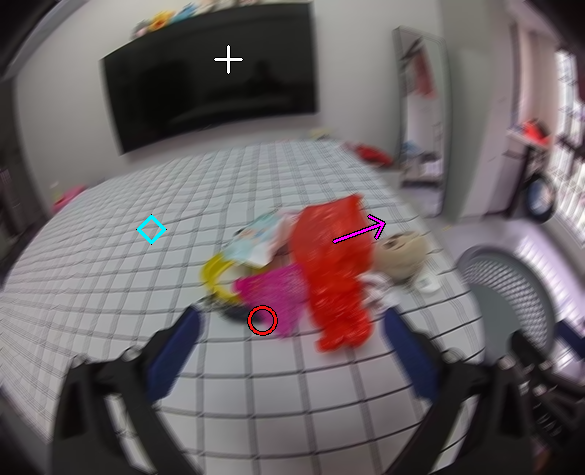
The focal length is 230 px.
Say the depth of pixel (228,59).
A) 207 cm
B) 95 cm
B
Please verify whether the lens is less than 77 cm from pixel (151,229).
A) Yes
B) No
A
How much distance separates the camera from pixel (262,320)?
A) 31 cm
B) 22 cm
B
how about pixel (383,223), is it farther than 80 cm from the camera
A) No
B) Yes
A
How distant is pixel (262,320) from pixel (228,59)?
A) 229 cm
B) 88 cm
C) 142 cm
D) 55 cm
C
